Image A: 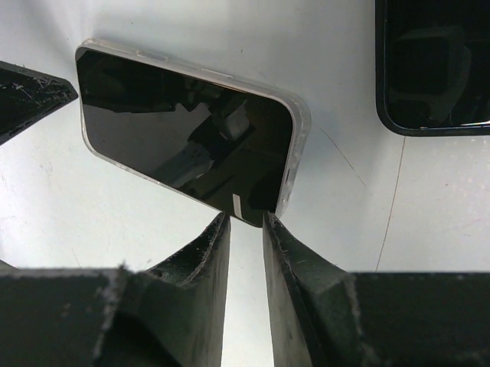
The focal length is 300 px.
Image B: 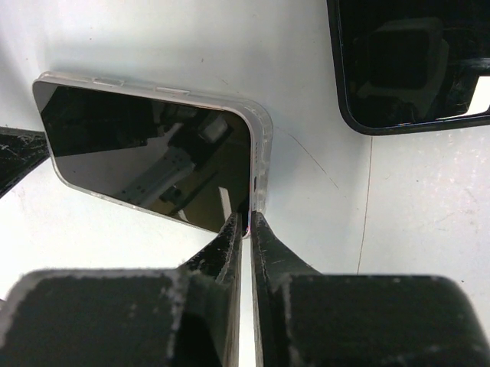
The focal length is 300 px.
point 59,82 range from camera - 175 mm
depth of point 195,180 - 159 mm
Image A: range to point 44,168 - 269 mm
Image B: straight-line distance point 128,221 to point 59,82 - 97 mm
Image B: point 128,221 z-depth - 212 mm
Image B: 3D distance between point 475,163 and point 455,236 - 34 mm
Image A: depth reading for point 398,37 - 111 mm
